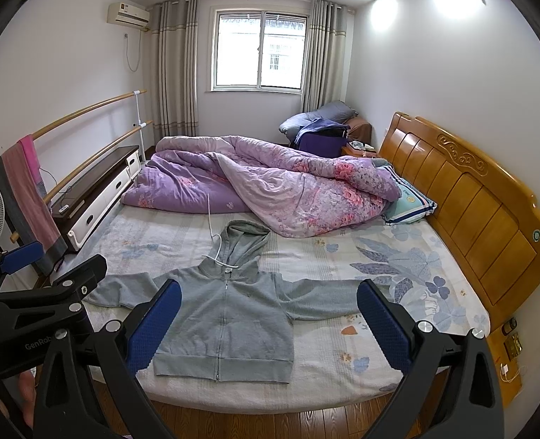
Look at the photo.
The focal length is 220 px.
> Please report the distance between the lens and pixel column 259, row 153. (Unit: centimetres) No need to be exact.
It's roughly 145 cm from the lens.
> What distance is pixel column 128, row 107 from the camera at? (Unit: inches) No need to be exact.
It's 87 in away.
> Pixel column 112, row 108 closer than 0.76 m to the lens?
no
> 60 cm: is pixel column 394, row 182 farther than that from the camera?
yes
